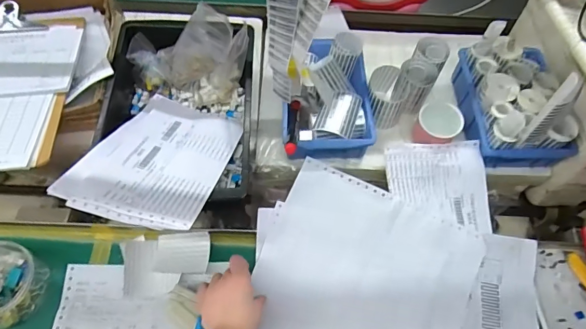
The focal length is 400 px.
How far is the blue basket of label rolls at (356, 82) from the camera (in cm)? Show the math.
Endpoints: (330, 38), (330, 158)
Real size ≈ 18.1 cm
Apparent size = 158 - 38 = 120 px
Depth = focal length · real size / apparent size = 400 · 18.1 / 120 = 60.3 cm
